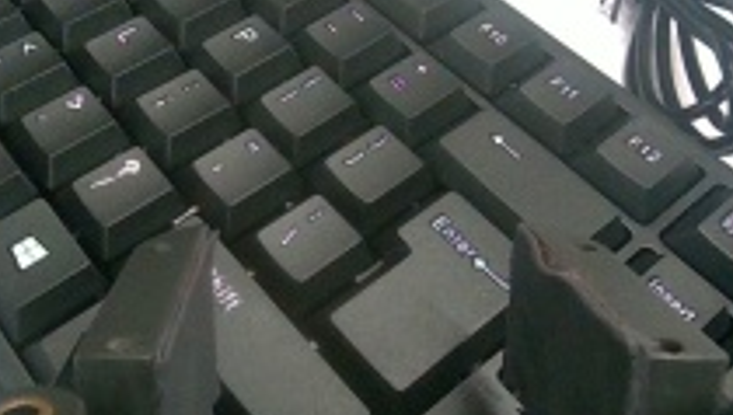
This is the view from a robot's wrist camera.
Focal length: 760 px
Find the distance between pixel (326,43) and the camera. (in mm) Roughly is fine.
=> 151 millimetres
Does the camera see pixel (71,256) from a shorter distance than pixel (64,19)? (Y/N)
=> Y
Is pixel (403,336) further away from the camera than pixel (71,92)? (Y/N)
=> N
